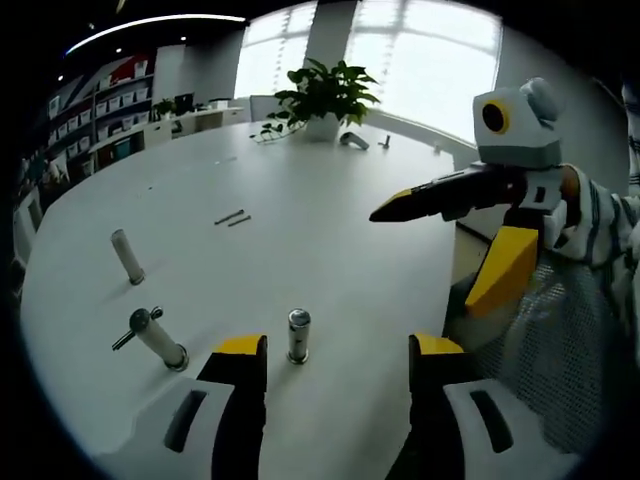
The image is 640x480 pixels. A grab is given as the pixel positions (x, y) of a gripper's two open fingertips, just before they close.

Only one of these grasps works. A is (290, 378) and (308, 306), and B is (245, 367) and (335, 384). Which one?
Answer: A

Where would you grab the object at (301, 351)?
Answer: [[273, 336], [323, 341]]

